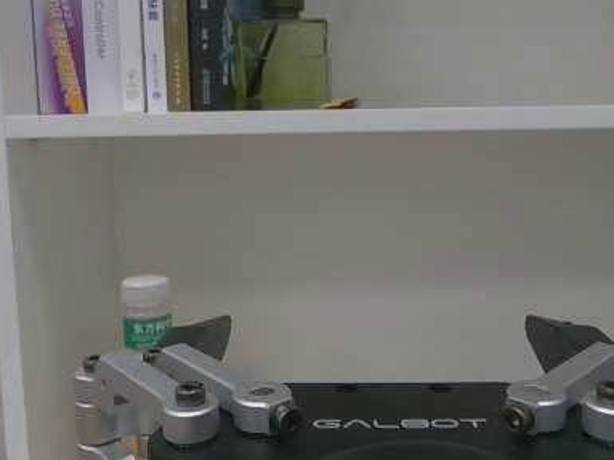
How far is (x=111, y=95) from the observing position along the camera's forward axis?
0.55 m

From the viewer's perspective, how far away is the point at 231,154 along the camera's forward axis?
2.398ft

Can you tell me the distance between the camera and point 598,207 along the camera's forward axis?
0.73 meters

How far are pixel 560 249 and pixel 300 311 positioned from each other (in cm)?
31.7

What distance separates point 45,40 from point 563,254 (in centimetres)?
59.4

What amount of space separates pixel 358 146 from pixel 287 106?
0.449ft

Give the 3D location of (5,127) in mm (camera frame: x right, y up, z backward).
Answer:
(-233, 80, -500)

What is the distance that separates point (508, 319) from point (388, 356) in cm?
15.0

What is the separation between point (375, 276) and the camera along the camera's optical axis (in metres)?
0.75

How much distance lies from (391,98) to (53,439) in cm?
48.3

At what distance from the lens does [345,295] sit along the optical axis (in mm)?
754

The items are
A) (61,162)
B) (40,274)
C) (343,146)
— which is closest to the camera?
(40,274)

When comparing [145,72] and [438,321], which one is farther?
[438,321]

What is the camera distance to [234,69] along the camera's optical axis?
0.59m

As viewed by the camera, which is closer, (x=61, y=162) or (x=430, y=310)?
(x=61, y=162)

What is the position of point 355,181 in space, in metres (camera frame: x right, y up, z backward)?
(0.056, 0.056, -0.731)

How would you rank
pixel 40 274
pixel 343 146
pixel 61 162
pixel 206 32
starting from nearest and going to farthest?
pixel 206 32 < pixel 40 274 < pixel 61 162 < pixel 343 146

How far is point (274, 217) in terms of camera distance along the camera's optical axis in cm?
74.2

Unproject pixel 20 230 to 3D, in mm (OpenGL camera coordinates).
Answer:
(-231, 1, -527)

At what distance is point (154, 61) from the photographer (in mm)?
537

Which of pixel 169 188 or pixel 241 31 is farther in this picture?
pixel 169 188

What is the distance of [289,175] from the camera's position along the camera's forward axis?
0.73 metres

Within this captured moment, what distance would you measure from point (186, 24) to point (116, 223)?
0.973 ft
